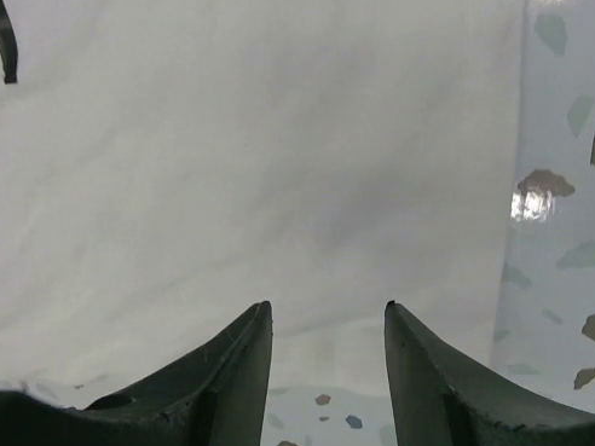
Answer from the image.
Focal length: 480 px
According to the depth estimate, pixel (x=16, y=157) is 22.7cm from the camera.
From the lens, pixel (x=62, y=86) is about 21.0cm away.
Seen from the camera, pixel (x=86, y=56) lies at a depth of 20.4cm.
